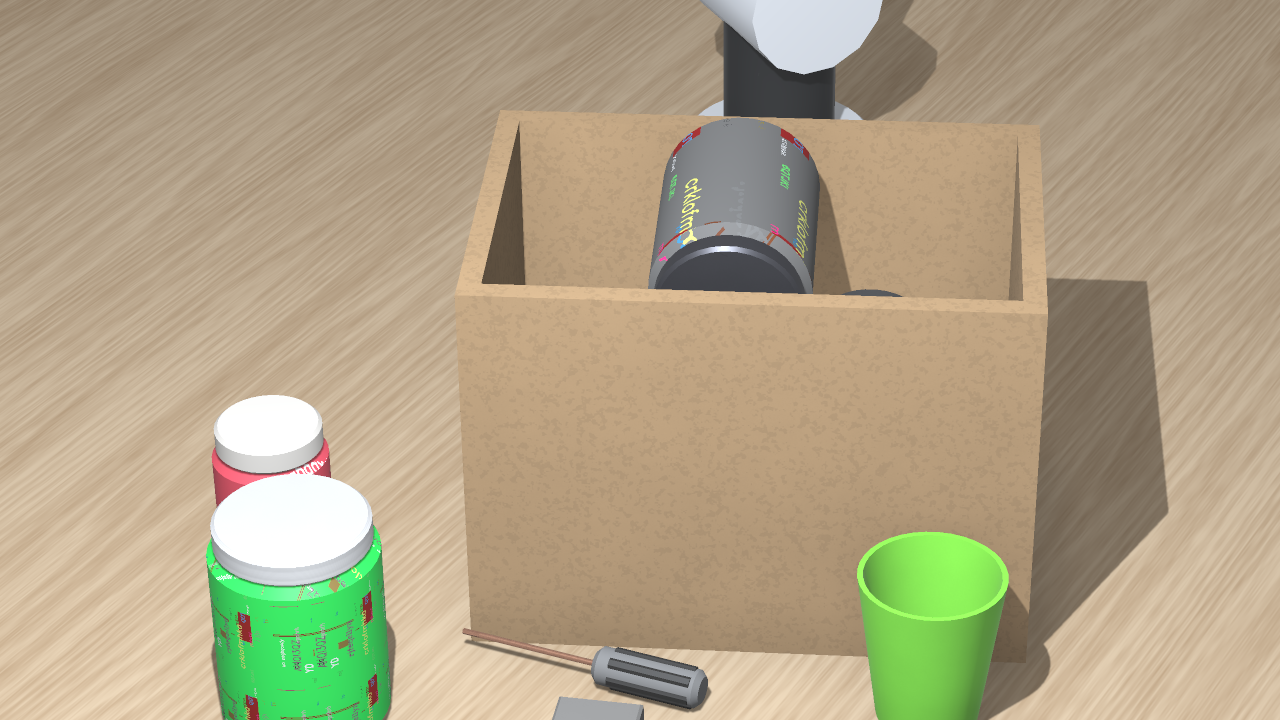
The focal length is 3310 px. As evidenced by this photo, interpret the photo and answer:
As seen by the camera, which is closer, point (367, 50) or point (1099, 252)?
point (1099, 252)

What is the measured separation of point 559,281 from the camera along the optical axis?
1.894m

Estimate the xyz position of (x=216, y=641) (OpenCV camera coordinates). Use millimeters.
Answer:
(-219, 145, 1708)

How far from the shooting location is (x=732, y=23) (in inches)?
83.88

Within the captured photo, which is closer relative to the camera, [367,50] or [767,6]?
[767,6]

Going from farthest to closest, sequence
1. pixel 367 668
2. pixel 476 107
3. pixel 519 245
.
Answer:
pixel 476 107 > pixel 519 245 > pixel 367 668

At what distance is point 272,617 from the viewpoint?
65.55 inches

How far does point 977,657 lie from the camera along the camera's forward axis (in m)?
1.693

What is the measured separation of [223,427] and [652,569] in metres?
0.241

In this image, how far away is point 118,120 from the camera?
2.311 metres

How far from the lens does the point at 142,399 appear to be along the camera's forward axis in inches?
79.07

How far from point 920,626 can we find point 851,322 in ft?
0.516

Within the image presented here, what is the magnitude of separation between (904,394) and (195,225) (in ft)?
2.173

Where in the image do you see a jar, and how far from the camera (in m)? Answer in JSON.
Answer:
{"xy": [737, 212], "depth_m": 1.716}

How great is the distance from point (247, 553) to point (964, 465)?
371mm

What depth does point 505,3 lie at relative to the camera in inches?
96.85

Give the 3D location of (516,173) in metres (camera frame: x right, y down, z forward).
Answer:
(-0.068, -0.103, 1.834)

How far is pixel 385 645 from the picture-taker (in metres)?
1.722
